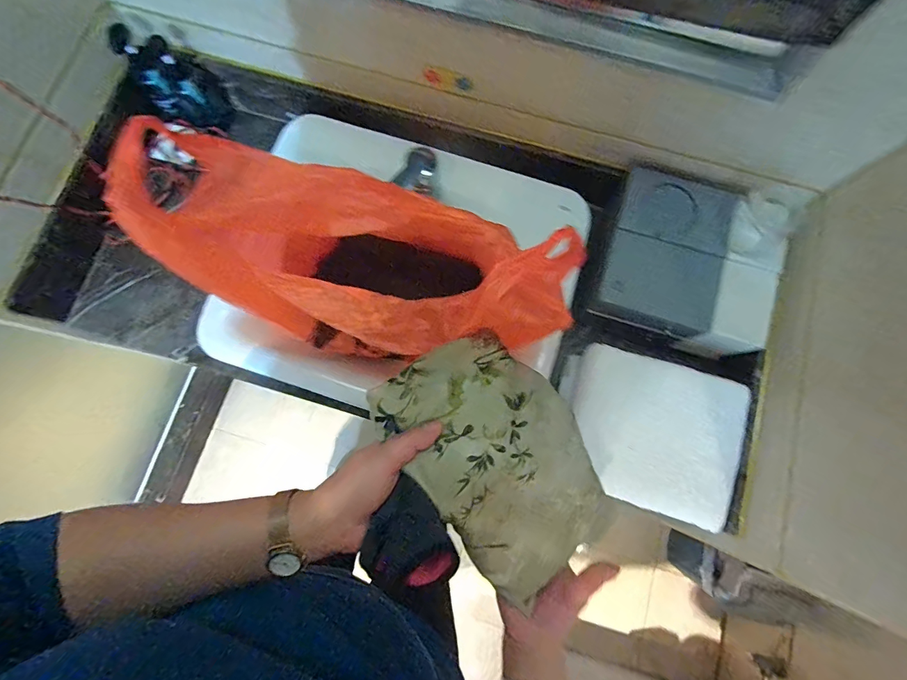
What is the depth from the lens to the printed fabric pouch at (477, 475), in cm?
39.1
